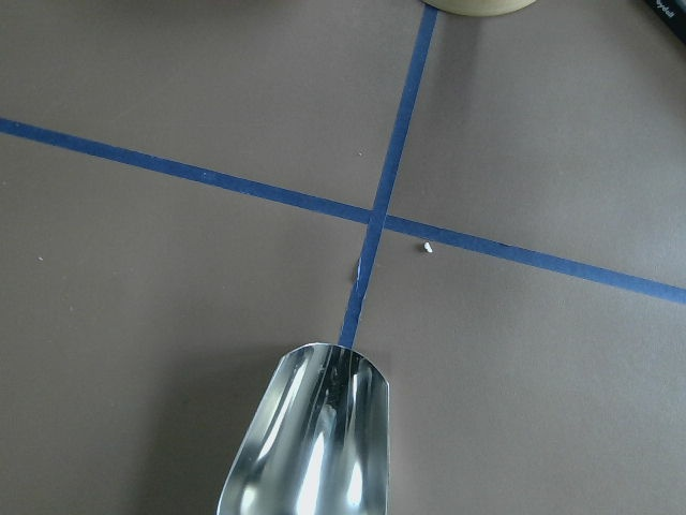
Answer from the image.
In camera coordinates, pixel x=348, y=218 has a depth of 338 mm.
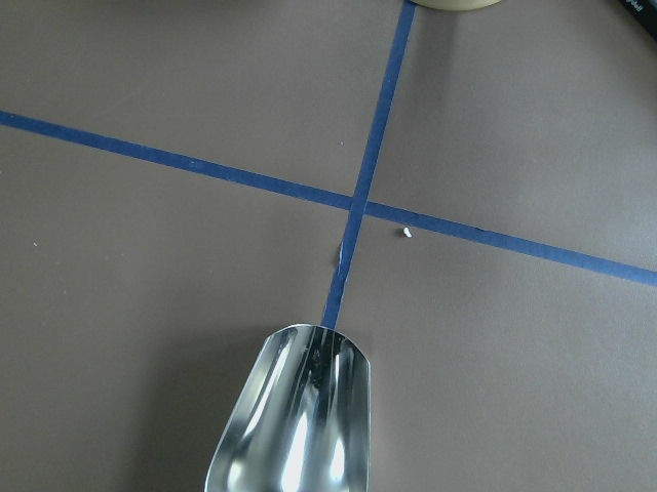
In camera coordinates, pixel x=371, y=417 has a depth of 322 mm.
